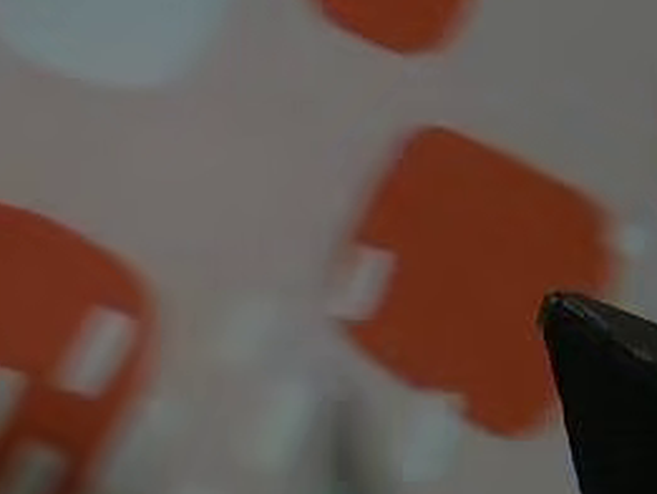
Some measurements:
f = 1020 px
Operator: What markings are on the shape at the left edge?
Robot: It has pale, roughly rectangular marks on it.
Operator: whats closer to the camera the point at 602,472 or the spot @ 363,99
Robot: The point at 602,472.
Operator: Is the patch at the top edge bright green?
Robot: No, the patch at the top edge is orange-red.
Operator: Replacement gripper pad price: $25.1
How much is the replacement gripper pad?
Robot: $25.1
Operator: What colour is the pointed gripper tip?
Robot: Black
